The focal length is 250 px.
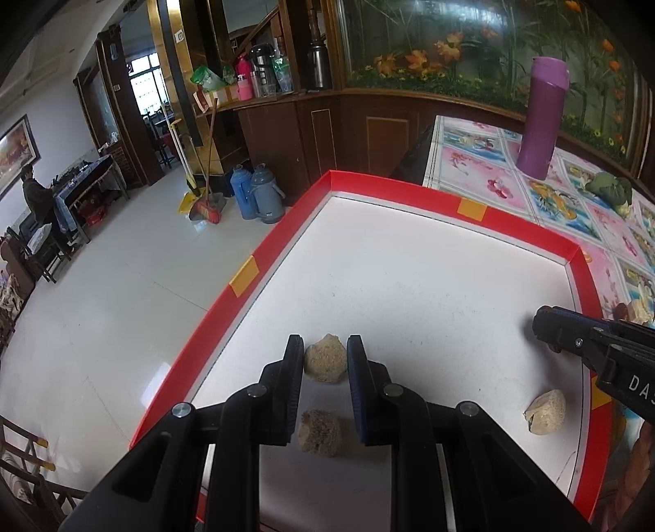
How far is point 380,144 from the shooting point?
1.233 meters

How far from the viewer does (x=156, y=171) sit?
2698 millimetres

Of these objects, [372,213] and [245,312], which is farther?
[372,213]

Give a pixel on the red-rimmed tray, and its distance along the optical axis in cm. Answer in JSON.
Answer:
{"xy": [368, 182], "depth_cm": 21.7}

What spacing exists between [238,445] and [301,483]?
0.072m

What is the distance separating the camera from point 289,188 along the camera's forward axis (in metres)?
1.544

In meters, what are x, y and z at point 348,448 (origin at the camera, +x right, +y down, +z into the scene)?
(0.012, 0.085, 0.103)

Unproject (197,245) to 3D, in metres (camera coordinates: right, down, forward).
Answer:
(-0.869, -0.217, 1.555)

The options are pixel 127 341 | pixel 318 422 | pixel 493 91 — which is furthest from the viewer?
pixel 127 341

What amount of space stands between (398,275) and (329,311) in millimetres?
55

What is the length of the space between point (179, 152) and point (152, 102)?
266.3cm

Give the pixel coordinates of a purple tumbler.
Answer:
[542,118]

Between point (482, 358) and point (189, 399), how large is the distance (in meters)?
0.176

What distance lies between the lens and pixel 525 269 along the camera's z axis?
0.548ft

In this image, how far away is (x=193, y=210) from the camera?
1.756 m

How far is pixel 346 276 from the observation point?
0.174 metres

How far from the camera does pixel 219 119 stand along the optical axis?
1.463 meters

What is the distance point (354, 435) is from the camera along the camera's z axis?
0.108 m

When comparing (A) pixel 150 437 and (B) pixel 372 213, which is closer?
(A) pixel 150 437
